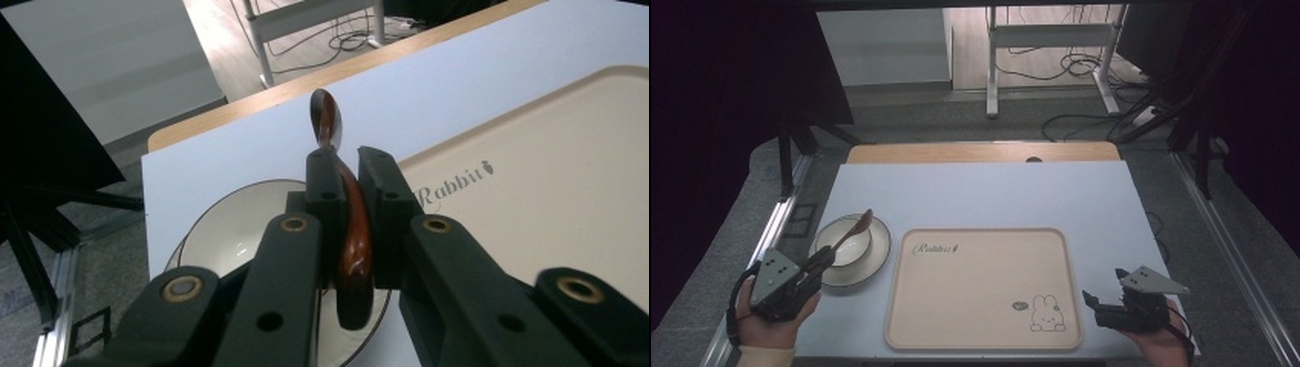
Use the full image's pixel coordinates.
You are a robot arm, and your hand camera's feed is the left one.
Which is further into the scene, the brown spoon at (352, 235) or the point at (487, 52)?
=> The point at (487, 52).
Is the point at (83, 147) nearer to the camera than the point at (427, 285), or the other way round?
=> The point at (427, 285).
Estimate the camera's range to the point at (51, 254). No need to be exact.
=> 1260 millimetres.
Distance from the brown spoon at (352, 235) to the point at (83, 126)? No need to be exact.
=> 1347 millimetres.
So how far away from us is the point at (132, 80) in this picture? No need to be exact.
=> 1577 millimetres.
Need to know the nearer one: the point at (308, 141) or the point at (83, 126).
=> The point at (308, 141).
